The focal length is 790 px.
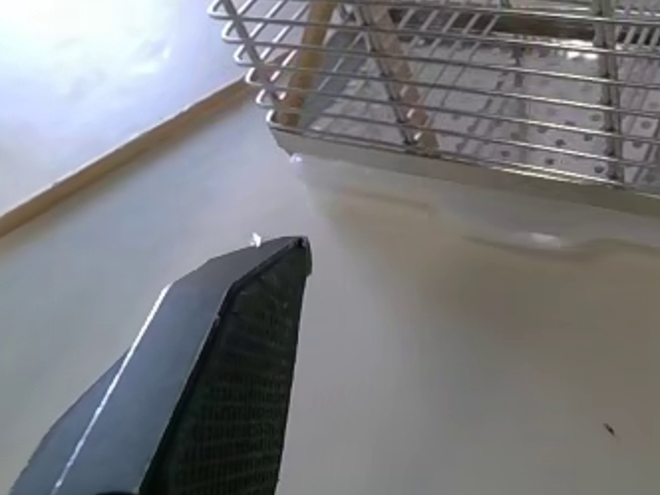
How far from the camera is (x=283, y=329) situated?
9.2 cm

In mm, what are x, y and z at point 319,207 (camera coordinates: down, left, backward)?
(-15, 3, -302)

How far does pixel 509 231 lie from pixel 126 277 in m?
0.151

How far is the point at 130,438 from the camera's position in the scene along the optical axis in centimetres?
6.3

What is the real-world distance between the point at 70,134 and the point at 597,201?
0.864 feet

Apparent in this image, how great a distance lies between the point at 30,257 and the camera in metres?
0.345

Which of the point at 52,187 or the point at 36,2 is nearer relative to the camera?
the point at 52,187

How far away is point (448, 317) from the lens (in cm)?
24.6

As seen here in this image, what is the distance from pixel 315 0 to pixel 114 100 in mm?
171

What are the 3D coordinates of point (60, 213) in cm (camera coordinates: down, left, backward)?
(-1.5, 11.6, -35.8)

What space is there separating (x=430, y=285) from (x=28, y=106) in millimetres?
270

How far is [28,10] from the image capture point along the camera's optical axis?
511 millimetres

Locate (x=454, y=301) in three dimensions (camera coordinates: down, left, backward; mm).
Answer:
(17, -40, -250)

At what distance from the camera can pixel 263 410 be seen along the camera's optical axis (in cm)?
8.3

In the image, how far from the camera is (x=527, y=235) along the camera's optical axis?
25.6 centimetres

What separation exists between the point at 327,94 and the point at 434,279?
93mm

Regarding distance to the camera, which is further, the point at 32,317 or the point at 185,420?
the point at 32,317

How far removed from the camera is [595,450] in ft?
0.642

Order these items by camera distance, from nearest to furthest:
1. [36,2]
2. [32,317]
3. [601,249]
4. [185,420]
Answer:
[185,420] → [601,249] → [32,317] → [36,2]

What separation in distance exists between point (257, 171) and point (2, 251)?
11.7cm

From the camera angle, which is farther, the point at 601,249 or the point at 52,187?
the point at 52,187

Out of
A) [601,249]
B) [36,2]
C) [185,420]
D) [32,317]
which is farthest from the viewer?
[36,2]

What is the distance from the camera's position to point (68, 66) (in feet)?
1.460
